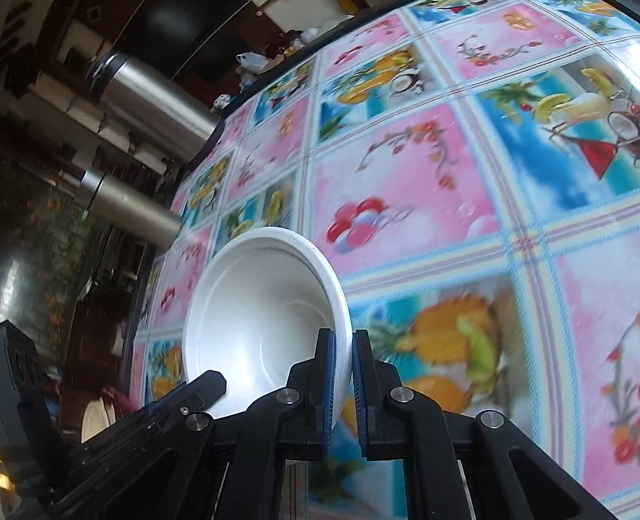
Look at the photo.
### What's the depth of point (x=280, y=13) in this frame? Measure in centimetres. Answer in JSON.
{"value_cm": 159.8}

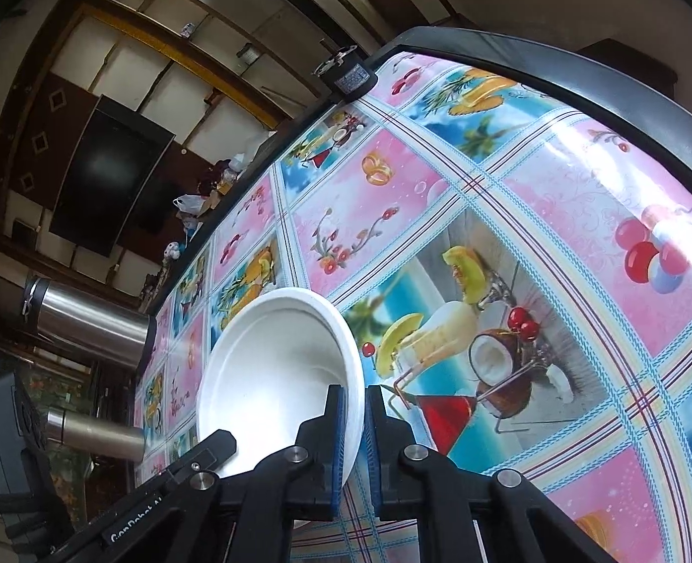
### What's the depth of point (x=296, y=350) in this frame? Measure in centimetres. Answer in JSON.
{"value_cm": 17.4}

